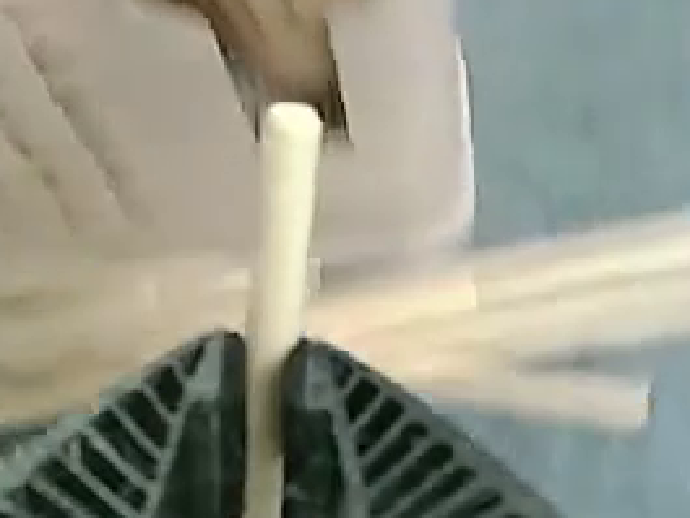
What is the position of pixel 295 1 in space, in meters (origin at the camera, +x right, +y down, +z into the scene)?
(-0.010, -0.050, 0.222)

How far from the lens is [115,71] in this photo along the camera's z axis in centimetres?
23.7

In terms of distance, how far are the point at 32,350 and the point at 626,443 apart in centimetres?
14.9

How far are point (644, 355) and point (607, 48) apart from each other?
9.3 cm

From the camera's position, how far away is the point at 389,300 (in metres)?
0.300

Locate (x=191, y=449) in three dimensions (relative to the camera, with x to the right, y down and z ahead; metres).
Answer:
(-0.015, 0.018, 0.115)

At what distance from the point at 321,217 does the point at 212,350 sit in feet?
0.562

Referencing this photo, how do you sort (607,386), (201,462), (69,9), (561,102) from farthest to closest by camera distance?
(561,102) → (607,386) → (69,9) → (201,462)

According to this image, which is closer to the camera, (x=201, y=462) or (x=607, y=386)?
(x=201, y=462)

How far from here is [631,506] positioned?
0.911 ft

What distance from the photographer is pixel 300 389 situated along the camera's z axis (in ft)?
0.400

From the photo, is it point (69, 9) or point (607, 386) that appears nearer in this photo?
point (69, 9)

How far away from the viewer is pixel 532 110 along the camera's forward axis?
1.072ft

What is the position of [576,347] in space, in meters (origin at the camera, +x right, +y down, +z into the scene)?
(0.057, 0.022, 0.295)

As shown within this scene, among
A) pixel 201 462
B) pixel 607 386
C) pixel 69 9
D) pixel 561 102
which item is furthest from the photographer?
pixel 561 102

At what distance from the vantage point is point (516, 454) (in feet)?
0.938

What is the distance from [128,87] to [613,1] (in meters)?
0.163

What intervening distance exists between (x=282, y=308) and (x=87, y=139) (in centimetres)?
14.2

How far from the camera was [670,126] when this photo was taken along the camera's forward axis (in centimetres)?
32.0

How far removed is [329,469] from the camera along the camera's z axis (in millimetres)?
116

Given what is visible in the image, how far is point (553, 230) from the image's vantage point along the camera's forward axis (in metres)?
0.310

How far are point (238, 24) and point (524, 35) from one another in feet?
0.431
